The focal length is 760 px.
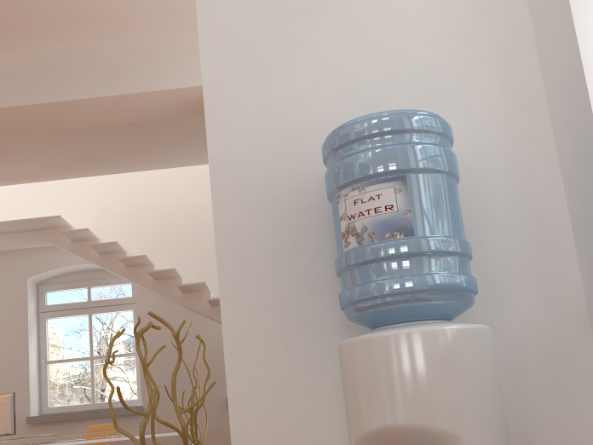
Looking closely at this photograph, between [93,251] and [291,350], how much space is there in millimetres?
6351

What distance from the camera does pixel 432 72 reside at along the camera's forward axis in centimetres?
256

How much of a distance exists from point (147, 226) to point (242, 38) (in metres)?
6.67

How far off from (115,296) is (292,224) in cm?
898

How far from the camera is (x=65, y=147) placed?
23.2 feet

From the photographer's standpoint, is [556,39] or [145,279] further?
[145,279]

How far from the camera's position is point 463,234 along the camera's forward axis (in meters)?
2.07

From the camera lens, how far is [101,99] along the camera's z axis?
5235 mm

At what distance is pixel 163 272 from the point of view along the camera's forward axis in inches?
307

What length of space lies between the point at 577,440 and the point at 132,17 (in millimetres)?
3907

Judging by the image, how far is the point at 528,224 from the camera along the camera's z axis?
2428mm

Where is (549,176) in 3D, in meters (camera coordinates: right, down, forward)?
(0.80, -0.14, 2.47)

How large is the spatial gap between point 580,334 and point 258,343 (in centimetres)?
98

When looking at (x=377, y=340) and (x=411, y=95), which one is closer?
(x=377, y=340)

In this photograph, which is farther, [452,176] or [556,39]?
[556,39]

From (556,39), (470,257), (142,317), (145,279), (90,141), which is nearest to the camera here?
(470,257)

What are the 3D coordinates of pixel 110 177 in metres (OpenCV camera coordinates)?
(-2.29, -0.55, 9.19)

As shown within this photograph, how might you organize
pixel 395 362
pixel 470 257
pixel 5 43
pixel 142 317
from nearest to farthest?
1. pixel 395 362
2. pixel 470 257
3. pixel 5 43
4. pixel 142 317

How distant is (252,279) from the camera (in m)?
2.38

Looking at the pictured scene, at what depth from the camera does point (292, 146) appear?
2.50 metres

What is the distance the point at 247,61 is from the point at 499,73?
33.0 inches

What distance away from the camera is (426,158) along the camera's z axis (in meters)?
2.03

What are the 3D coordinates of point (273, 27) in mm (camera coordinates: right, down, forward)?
(-79, -666, 2604)
